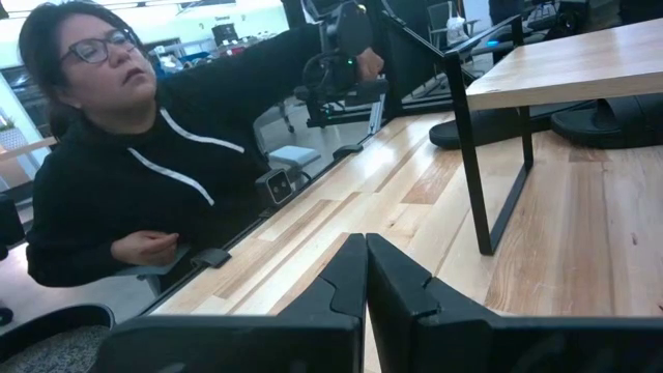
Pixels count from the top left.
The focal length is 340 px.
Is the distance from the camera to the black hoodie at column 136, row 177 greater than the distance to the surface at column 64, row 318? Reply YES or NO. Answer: YES
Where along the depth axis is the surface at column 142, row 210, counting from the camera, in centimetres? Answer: 49.3
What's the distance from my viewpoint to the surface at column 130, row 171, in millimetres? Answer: 494
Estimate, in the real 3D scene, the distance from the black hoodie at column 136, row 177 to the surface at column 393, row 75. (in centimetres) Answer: 57.7
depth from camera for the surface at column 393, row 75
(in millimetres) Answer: 787
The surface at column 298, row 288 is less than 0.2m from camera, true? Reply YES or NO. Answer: NO
